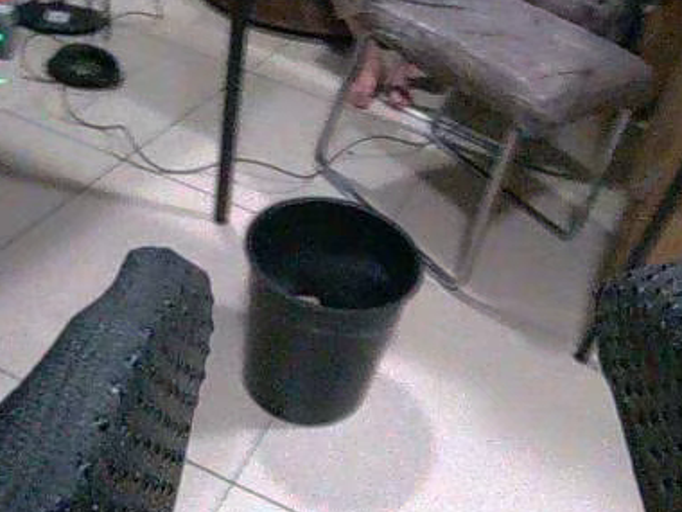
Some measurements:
How far into the scene is the spot at pixel (94, 421), counting from the camera?
=> 6 cm.
what is distance of the spot at pixel (241, 367) to the camera
=> 111 cm.
I'd like the distance from the camera to the spot at pixel (121, 137).
=> 151 cm.
What's the depth to the spot at pixel (234, 63)?
=> 115 cm.
Please report the distance between the lens and the spot at pixel (354, 444).
=> 104 cm.
Range to the spot at pixel (300, 324)?
=> 91 cm.
